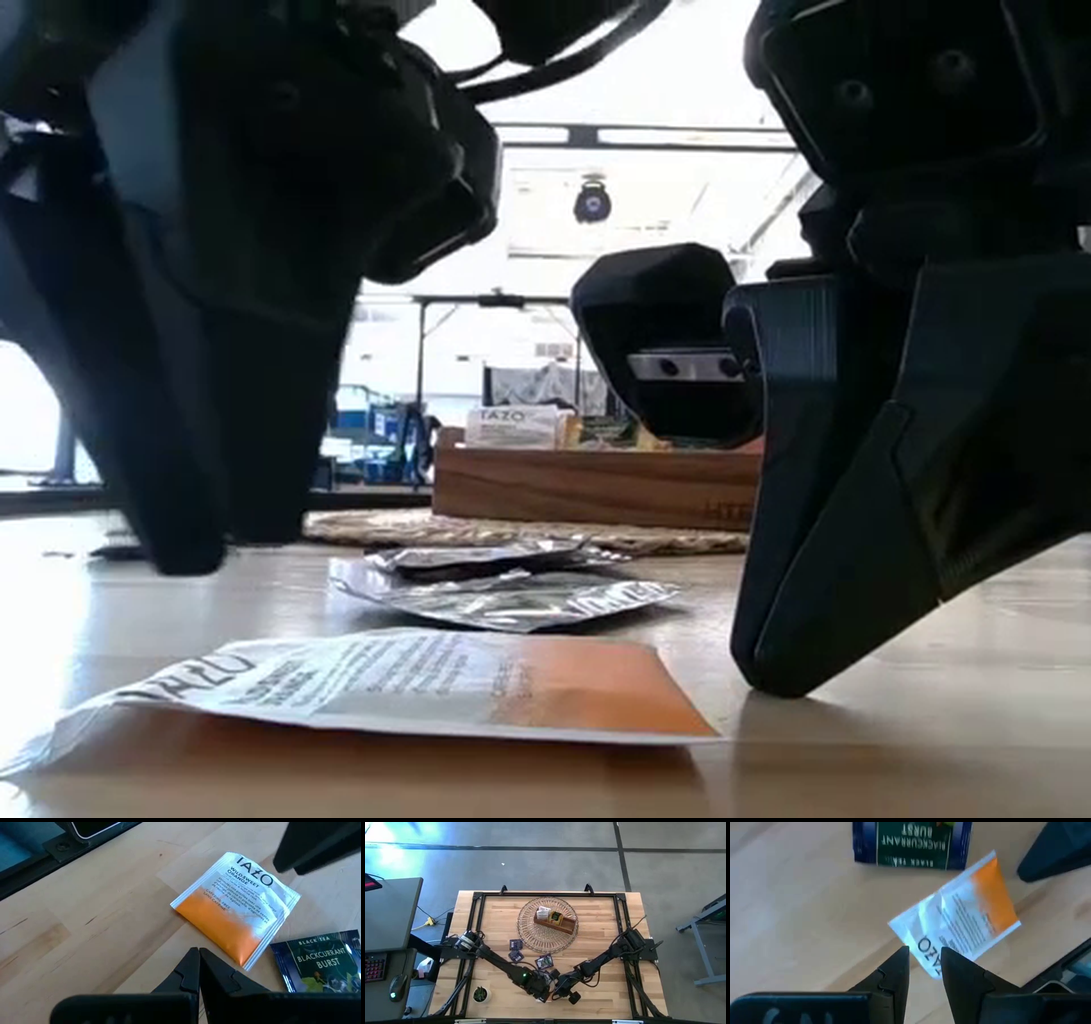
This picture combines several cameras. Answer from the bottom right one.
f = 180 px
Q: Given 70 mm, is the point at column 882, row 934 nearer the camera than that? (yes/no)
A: no
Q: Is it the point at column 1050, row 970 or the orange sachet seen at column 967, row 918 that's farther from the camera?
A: the point at column 1050, row 970
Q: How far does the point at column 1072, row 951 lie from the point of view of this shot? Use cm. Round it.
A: 18 cm
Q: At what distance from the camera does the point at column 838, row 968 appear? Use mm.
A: 112 mm
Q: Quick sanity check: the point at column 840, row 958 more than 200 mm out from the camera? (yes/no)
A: no
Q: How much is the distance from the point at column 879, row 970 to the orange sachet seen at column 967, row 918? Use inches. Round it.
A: 3 in
